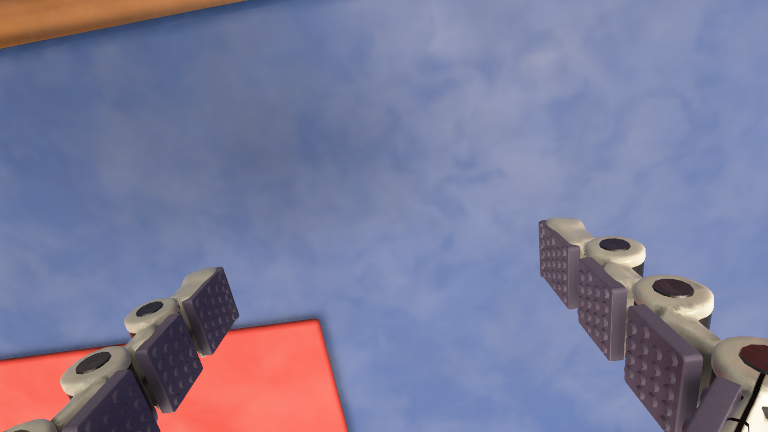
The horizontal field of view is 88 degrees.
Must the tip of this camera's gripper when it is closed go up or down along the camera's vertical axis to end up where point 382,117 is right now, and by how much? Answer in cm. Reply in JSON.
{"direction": "up", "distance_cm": 8.3}

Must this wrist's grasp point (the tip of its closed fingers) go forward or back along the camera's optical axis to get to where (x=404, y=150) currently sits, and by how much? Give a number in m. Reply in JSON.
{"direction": "forward", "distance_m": 0.109}

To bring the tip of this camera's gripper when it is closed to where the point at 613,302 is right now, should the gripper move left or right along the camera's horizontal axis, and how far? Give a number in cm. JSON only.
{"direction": "right", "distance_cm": 5.7}

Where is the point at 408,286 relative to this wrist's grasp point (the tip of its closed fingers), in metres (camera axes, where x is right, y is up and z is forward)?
(0.019, -0.032, 0.144)

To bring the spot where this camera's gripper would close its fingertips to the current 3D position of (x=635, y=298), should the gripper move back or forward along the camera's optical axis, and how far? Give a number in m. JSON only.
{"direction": "back", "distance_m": 0.055}

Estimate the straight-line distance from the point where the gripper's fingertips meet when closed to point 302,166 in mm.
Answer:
137

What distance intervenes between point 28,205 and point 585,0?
1.264ft

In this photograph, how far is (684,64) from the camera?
0.776 feet

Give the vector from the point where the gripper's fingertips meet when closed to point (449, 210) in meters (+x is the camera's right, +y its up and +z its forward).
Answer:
(0.046, 0.024, 0.123)

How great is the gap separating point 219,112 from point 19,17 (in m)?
0.185

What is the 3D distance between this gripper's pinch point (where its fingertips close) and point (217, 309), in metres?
0.060

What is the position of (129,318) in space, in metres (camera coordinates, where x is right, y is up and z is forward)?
(-0.077, -0.031, 0.120)

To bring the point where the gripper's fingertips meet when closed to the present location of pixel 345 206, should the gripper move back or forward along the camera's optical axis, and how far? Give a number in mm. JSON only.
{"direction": "forward", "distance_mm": 124}

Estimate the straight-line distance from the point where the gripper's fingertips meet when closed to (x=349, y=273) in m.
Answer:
0.145

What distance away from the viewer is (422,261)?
0.285m

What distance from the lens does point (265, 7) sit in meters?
0.232

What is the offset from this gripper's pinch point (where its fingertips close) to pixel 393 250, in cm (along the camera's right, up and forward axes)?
(0.8, -0.4, 13.4)

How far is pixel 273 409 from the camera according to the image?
0.326 metres

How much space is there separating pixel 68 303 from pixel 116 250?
6.6cm

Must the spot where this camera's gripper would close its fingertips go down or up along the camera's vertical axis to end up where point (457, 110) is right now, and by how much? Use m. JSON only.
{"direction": "up", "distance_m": 0.087}
